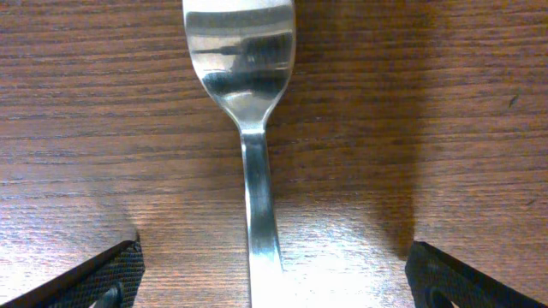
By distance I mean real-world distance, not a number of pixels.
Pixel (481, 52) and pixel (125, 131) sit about 0.113m from each other.
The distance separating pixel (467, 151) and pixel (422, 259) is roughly 0.039m.
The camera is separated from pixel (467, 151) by 0.091m.
